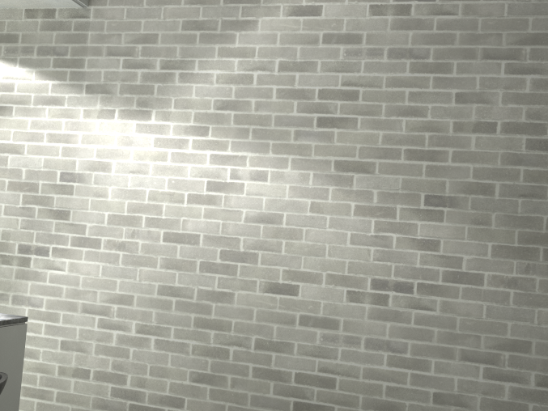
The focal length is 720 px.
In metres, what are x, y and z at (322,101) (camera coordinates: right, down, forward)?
(0.30, -0.64, 4.47)

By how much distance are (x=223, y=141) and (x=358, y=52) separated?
1002 mm

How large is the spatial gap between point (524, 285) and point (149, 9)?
294cm

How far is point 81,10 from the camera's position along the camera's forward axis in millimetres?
4918

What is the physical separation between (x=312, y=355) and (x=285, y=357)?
0.17 metres

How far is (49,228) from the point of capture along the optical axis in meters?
4.85

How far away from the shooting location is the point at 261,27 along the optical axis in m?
4.60

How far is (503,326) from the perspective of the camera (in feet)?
13.6

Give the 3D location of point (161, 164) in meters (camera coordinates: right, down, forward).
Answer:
(-0.74, -0.27, 4.70)

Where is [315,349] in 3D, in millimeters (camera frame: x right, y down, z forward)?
(248, 871, 4368)

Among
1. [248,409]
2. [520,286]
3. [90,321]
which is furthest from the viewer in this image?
[90,321]

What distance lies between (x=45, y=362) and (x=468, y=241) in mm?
2860

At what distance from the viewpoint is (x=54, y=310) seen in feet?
15.8

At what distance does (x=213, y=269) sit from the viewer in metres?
4.56

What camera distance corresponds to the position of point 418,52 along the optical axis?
436 centimetres

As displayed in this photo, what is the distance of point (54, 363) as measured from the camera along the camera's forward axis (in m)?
4.77

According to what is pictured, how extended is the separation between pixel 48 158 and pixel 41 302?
0.99 m

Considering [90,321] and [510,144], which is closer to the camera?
[510,144]

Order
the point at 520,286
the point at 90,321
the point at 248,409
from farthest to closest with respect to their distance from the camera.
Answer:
the point at 90,321 → the point at 248,409 → the point at 520,286

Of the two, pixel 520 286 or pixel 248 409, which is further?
pixel 248 409

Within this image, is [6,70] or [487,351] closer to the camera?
[487,351]

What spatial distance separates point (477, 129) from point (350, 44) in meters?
0.92

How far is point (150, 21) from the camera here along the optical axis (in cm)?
479
